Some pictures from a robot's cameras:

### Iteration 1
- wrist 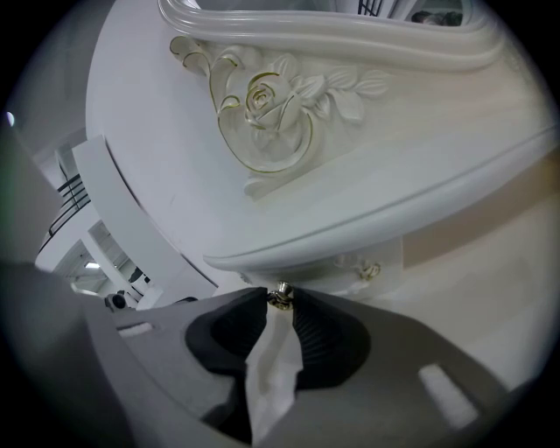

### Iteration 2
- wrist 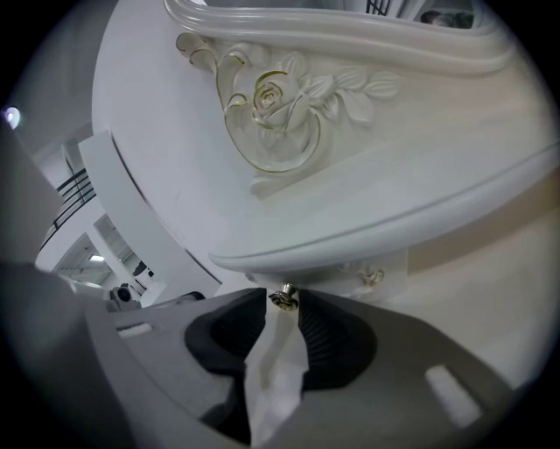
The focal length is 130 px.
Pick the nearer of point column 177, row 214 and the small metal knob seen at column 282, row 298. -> The small metal knob seen at column 282, row 298
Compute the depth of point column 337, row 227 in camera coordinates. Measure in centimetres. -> ~4.9 cm
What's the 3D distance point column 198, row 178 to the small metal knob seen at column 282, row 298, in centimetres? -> ~35.0 cm
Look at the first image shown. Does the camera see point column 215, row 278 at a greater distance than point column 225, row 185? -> Yes
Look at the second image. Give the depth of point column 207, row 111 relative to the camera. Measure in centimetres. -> ~18.6 cm
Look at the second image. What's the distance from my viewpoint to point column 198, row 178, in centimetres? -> ~30.3 cm
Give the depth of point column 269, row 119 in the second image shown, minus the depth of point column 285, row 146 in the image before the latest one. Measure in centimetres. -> -3.0 cm
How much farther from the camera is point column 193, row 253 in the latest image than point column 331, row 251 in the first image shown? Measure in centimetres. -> 70.2 cm
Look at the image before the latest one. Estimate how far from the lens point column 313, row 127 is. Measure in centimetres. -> ~12.5 cm
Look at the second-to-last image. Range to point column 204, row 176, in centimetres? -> ~27.3 cm
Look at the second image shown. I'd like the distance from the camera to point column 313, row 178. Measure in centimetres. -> ~16.1 cm
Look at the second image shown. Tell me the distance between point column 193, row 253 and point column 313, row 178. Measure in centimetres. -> ~88.0 cm
